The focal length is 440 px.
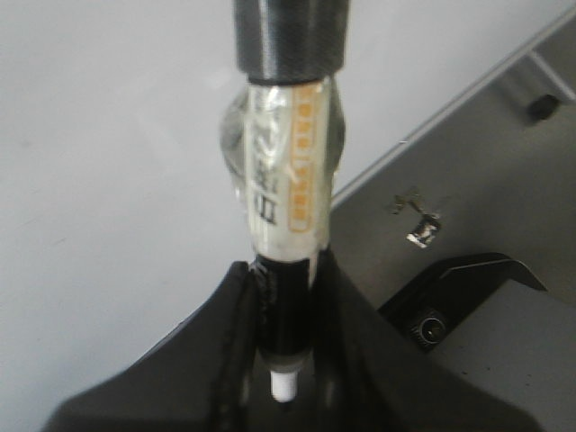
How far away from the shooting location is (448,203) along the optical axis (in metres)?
1.143

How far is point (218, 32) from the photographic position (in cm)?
24.8

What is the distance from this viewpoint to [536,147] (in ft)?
3.867

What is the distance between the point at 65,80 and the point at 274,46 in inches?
7.07

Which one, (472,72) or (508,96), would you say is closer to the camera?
(472,72)

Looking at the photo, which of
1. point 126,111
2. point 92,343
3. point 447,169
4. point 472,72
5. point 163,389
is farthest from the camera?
point 447,169

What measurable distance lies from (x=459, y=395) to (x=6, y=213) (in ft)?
0.816

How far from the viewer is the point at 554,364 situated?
0.649 meters

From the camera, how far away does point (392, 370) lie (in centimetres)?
6.9

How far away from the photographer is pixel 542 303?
0.769 m

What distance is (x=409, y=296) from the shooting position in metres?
1.034

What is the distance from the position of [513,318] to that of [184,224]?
2.269 feet

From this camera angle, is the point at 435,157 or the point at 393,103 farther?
the point at 435,157

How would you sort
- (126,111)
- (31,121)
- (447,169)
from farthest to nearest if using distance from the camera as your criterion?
(447,169) → (126,111) → (31,121)

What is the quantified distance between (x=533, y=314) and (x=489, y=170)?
49.5 centimetres

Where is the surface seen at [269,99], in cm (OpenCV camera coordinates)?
(-0.4, -1.8, 8.1)

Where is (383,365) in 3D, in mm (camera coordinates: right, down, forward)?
(15, 27, 70)

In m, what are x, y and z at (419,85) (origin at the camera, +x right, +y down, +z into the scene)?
(0.116, -0.097, 0.391)

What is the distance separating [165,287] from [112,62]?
0.188 metres

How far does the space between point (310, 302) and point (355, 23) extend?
0.246m

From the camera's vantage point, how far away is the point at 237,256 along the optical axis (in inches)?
15.03

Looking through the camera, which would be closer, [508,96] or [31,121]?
[31,121]

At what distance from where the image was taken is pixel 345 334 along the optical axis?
0.081m
